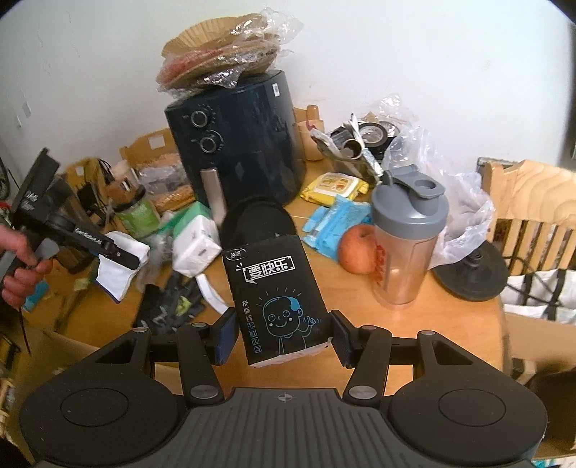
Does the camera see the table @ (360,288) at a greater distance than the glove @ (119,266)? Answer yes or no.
Yes
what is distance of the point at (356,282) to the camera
It's about 41.9 centimetres away.
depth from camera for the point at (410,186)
About 23.9 centimetres from the camera.
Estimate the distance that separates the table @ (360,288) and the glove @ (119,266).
I get 35.3 centimetres.
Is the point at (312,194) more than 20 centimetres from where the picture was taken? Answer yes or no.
Yes
